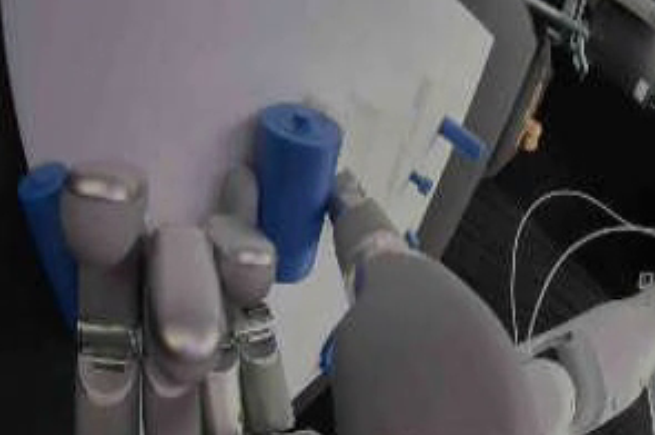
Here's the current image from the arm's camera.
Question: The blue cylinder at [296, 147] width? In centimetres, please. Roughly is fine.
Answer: 3 cm

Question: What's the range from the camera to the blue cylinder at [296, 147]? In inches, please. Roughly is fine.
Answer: 4 in

